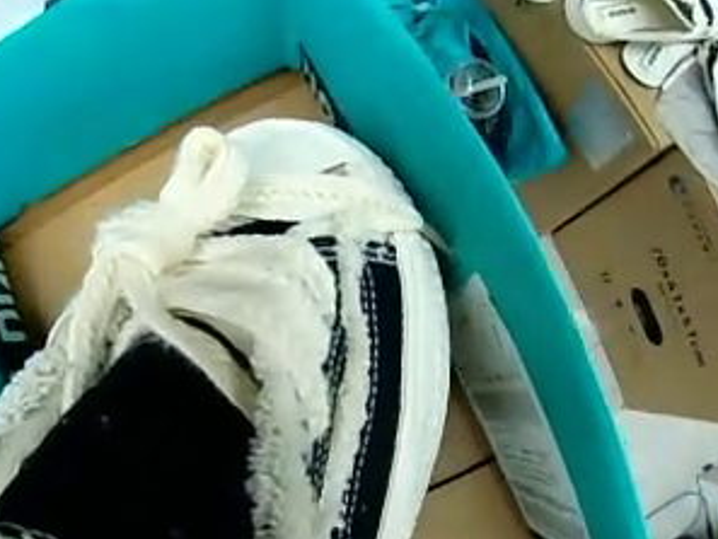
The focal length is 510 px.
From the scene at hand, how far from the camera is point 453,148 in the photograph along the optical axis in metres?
0.142

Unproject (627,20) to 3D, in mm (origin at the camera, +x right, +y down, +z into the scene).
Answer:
(354, -332, 535)

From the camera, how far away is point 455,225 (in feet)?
0.534

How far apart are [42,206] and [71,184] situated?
23 millimetres

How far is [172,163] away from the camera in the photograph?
0.894 ft

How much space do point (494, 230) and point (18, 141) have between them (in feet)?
0.660

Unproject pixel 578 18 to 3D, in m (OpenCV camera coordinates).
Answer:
(0.284, -0.323, 0.543)

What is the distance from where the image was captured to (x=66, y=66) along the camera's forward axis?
0.167 m

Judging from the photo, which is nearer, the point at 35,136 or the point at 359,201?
the point at 359,201

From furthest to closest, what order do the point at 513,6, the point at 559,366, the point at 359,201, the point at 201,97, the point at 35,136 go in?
the point at 513,6 > the point at 201,97 > the point at 35,136 > the point at 359,201 > the point at 559,366

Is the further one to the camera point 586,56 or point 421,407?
point 586,56

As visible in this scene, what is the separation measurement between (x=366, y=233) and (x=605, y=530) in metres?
0.120

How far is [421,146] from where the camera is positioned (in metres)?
0.160

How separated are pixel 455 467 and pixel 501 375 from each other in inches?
3.48

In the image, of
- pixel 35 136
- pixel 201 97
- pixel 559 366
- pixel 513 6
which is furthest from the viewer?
pixel 513 6

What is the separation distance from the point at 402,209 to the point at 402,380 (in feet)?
0.175

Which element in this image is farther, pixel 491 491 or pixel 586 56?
pixel 586 56

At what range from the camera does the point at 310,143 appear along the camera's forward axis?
6.37 inches

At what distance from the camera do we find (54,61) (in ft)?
0.527

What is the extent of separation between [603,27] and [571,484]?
590 millimetres

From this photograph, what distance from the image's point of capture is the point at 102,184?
0.268 m

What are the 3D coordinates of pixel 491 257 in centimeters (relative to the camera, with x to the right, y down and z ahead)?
(4.0, -0.4, 14.8)

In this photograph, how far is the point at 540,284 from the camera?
12.7 centimetres
